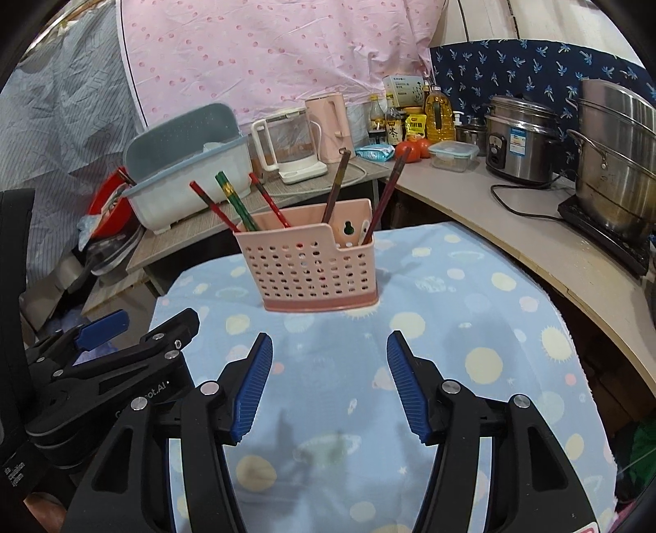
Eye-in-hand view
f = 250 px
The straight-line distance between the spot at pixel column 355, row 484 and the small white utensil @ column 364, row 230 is 32 cm.
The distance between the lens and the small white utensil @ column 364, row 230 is 36 cm.
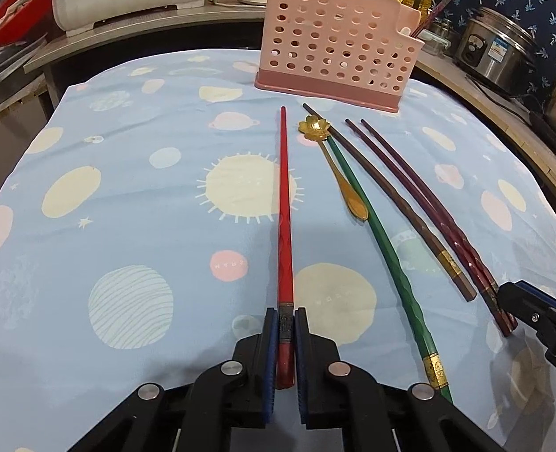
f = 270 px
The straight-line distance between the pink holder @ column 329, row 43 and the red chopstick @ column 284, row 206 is 21 cm.
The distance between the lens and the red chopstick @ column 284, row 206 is 17 cm.
